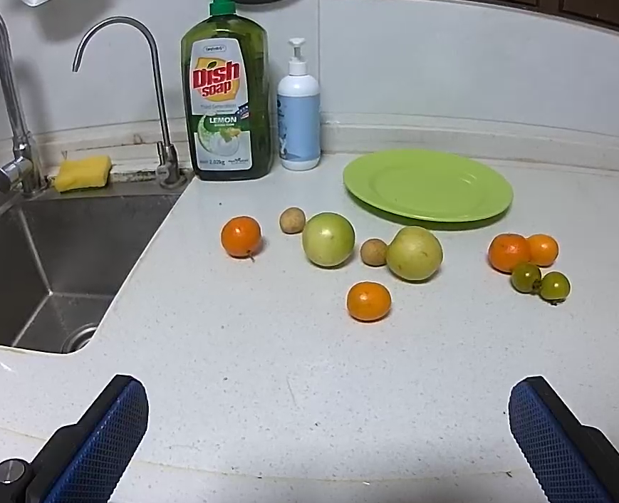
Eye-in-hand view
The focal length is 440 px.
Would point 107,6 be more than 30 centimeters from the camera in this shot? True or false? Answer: true
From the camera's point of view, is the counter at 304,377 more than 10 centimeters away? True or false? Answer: true
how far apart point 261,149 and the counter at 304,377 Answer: 36.8 centimeters
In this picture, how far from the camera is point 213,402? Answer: 28.8 centimeters
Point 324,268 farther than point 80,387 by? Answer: 12.8 centimeters
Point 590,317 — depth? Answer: 34.3 centimeters
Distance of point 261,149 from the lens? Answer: 58.9 centimeters
